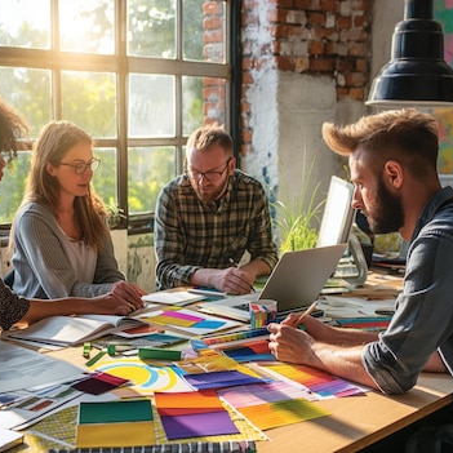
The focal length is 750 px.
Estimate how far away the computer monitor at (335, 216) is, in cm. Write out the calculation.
Opposite edges: (338, 176), (322, 247)
True size ≈ 26.5 cm
Apparent size = √((338 - 322)² + (247 - 176)²) = 73 px
Distance = focal length · true size / apparent size = 750 · 26.5 / 73 = 272.3 cm
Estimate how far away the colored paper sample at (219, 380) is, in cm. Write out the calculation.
Opposite edges: (182, 375), (264, 382)
True size ≈ 18.7 cm
Apparent size = √((264 - 182)² + (382 - 375)²) = 82 px
Distance = focal length · true size / apparent size = 750 · 18.7 / 82 = 171.0 cm
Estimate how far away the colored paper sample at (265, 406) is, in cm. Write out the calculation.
Opposite edges: (217, 390), (327, 414)
True size ≈ 23.5 cm
Apparent size = √((327 - 217)² + (414 - 390)²) = 113 px
Distance = focal length · true size / apparent size = 750 · 23.5 / 113 = 156.0 cm
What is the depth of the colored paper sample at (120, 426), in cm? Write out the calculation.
Opposite edges: (76, 428), (154, 425)
True size ≈ 15.1 cm
Apparent size = √((154 - 76)² + (428 - 425)²) = 78 px
Distance = focal length · true size / apparent size = 750 · 15.1 / 78 = 145.2 cm
